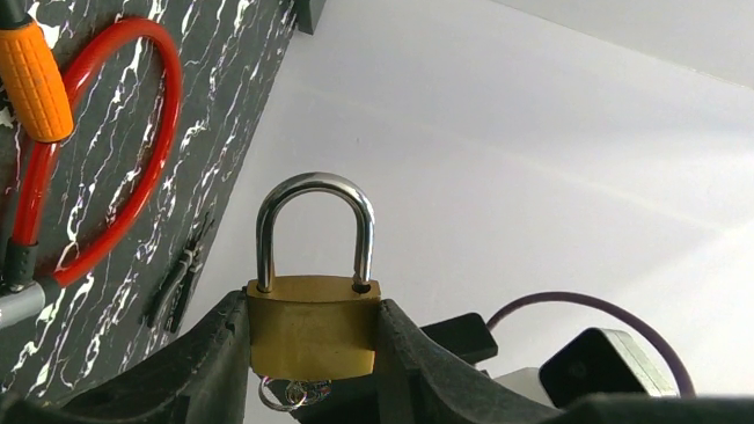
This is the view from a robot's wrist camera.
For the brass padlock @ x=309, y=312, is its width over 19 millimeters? yes
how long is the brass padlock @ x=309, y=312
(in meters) 0.059 meters
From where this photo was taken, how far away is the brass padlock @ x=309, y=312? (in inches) 5.4 inches
